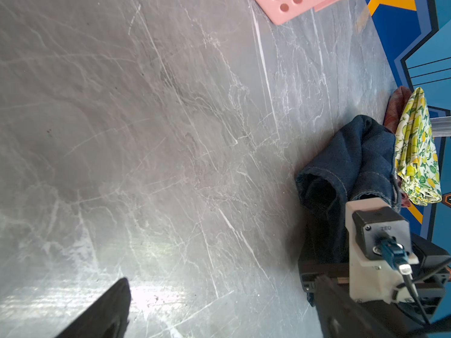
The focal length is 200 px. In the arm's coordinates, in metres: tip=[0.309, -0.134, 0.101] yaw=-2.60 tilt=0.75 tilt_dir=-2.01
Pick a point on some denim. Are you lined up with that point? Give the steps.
Denim: at (349, 172)
Spot straight below the gripper: (154, 234)
Offset right in the image ≈ 0.232 m
Offset up in the image ≈ 0.039 m
Image right, in the arm's axes = (cos(yaw), sin(yaw)) = (cos(-2.60), sin(-2.60)) = (-0.857, -0.516)
Image up, in the arm's axes = (-sin(yaw), cos(yaw)) = (0.516, -0.857)
Move = offset right · image right + offset up · image up = 0.232 · (-0.857, -0.516) + 0.039 · (0.516, -0.857) = (-0.179, -0.153) m
Target = tip + move = (0.309, -0.134) + (-0.179, -0.153) = (0.130, -0.287) m
Length of the move = √((-0.179)² + (-0.153)²) = 0.235 m
Lined up (within 0.02 m)? 0.235 ≥ 0.02, so no
